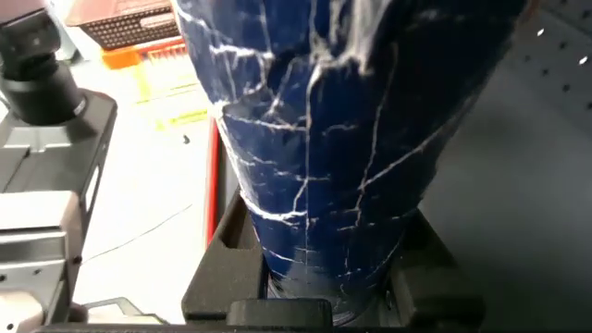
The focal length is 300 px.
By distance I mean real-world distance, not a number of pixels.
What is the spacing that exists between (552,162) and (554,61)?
0.098 meters

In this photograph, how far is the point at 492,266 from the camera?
0.187 metres

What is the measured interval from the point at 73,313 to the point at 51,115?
264mm

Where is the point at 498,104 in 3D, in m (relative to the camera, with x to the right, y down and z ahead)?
(0.190, -0.058, 0.281)

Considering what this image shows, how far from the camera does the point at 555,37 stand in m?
0.261

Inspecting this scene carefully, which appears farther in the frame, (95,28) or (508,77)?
(95,28)

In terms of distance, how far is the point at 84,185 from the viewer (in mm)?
389

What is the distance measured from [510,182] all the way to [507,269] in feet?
0.236

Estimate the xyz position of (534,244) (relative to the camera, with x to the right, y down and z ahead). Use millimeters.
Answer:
(155, 51, 194)

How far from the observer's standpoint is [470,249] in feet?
0.641

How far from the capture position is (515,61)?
304 millimetres

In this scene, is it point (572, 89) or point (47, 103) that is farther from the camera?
point (47, 103)

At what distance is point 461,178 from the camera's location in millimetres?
230

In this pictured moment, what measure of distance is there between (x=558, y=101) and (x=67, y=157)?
560mm

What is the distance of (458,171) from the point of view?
0.234m

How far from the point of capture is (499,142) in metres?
0.250

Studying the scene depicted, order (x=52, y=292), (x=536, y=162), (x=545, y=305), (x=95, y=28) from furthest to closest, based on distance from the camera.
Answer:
1. (x=95, y=28)
2. (x=52, y=292)
3. (x=536, y=162)
4. (x=545, y=305)

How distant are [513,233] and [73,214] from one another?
1.452 ft

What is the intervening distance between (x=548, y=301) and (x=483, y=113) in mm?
164

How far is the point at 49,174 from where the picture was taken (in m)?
0.386

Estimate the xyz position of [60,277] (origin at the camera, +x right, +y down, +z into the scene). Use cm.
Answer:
(-26.0, 12.4, 33.2)

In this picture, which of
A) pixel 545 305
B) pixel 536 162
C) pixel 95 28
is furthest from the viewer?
pixel 95 28

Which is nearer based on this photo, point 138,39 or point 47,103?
point 47,103
